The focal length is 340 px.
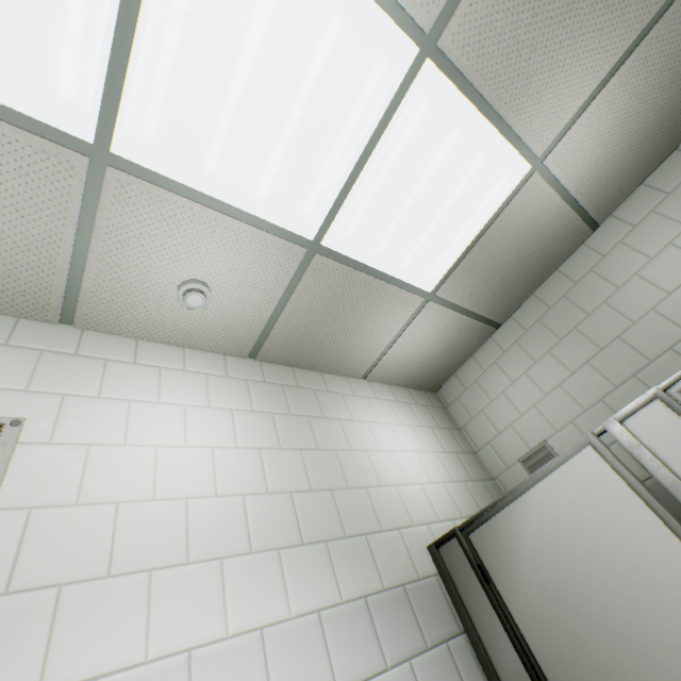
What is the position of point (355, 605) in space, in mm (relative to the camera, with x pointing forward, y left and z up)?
(1475, -67, -1150)

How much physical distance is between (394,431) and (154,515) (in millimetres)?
1691

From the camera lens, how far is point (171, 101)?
4.24 ft

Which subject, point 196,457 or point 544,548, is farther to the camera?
point 196,457

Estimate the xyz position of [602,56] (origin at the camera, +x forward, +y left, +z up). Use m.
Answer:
(1.72, -1.32, 1.43)

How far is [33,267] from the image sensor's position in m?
1.51

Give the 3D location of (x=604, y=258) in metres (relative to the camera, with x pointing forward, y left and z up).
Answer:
(2.52, -1.96, 0.61)

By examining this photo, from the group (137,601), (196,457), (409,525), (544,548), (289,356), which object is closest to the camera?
(137,601)

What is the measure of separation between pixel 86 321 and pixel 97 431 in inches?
25.3

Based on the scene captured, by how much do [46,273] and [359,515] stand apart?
6.32 ft

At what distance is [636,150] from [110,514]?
346cm

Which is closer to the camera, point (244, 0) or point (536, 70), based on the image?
point (244, 0)

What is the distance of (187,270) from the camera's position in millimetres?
1756

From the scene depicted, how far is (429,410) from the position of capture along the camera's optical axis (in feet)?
10.2

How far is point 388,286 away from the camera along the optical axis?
2283mm

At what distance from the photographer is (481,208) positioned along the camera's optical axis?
2.10 m

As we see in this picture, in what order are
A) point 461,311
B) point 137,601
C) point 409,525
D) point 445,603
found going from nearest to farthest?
point 137,601 < point 445,603 < point 409,525 < point 461,311

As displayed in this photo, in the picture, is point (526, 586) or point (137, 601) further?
point (526, 586)

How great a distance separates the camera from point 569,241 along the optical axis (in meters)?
2.57

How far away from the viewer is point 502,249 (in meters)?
2.40

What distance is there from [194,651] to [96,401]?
1057mm

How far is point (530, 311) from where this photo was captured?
2.88 metres

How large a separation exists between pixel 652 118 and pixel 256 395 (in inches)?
116
